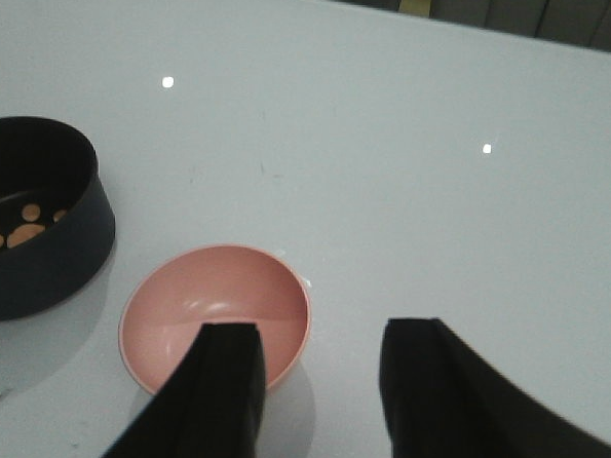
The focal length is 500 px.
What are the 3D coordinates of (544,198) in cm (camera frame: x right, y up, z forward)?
(24.6, 3.1, 52.0)

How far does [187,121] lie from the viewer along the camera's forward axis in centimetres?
60.7

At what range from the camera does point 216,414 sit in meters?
0.08

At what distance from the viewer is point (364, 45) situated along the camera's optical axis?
71.9 cm

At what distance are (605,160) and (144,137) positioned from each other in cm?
52.0

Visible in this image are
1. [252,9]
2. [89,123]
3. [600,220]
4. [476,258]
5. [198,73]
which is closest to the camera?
[476,258]

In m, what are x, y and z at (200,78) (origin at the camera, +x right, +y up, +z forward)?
(-0.138, 0.199, 0.669)

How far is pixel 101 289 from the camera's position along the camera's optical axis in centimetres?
44.8

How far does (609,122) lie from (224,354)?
649 millimetres

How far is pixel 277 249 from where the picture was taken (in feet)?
1.56

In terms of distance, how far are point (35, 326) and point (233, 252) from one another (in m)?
0.18

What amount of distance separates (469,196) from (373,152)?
4.62 inches

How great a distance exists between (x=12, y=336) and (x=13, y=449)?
9.5 centimetres

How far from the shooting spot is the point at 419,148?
0.57m

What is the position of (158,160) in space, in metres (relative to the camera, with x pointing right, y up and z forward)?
(-0.162, 0.075, 0.560)

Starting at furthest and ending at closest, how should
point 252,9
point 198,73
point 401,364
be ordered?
point 252,9 → point 198,73 → point 401,364

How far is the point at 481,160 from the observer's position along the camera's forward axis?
0.56 meters

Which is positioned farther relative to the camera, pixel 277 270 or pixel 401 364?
pixel 277 270

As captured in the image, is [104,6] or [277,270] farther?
[104,6]

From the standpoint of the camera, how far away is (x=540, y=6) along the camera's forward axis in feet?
3.41

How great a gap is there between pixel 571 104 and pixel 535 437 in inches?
25.84

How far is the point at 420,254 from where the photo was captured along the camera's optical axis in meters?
0.47

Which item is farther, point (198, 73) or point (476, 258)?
point (198, 73)
